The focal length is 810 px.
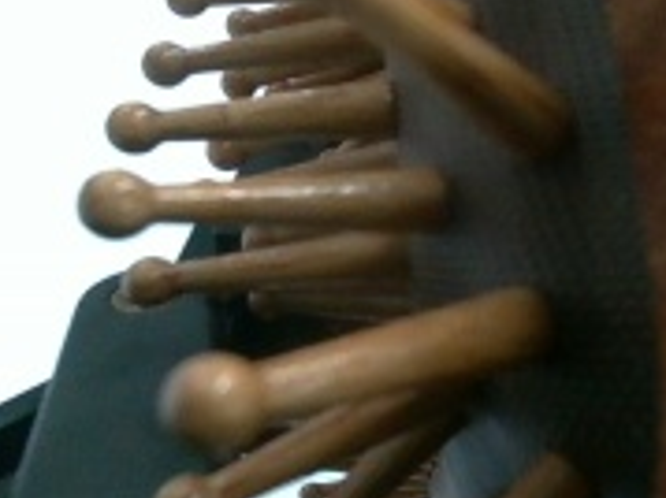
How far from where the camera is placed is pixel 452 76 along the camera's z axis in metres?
0.061

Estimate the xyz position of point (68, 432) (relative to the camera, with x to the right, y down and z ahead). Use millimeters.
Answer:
(-23, 17, 76)

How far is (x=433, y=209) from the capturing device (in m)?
0.075

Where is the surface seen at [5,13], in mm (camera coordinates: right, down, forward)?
(-131, -96, 343)

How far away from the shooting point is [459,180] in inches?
2.87

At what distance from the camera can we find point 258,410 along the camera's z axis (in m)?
0.060

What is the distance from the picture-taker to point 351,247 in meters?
0.084

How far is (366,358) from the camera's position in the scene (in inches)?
2.45

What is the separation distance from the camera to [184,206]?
2.94 inches

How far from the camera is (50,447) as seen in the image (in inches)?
2.93

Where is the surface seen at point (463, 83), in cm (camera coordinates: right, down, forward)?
(1.0, -1.3, 6.1)

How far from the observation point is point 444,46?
6.1 centimetres
